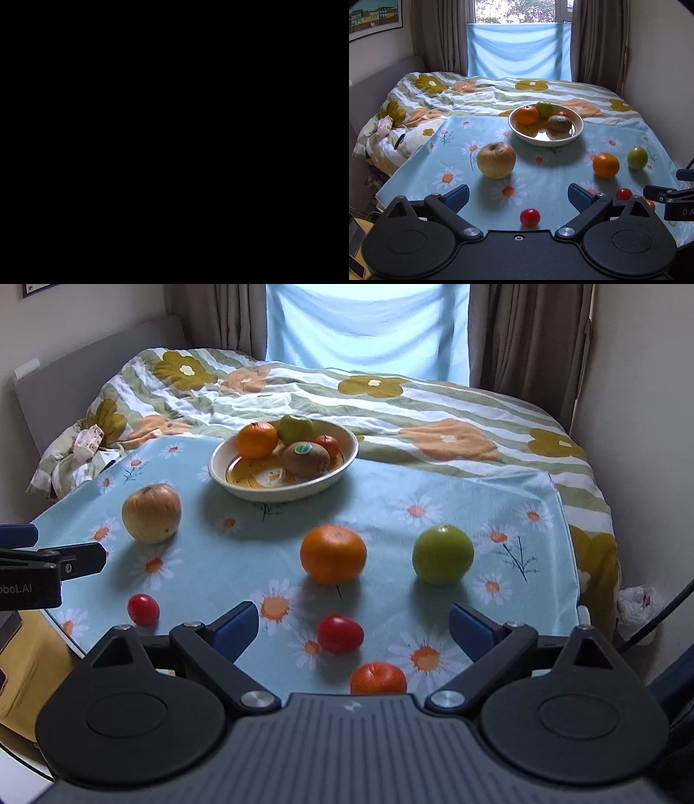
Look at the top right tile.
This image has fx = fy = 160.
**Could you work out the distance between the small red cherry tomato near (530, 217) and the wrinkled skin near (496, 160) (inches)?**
4.3 inches.

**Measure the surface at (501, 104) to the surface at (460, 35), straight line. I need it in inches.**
41.1 inches.

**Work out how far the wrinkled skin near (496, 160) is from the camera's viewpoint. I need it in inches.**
10.7 inches.

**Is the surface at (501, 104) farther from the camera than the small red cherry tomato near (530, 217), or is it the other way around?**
The surface at (501, 104).

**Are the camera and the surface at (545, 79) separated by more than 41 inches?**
Yep.

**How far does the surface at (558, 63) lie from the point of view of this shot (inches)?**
58.9 inches.

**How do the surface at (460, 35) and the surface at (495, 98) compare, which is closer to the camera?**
The surface at (495, 98).

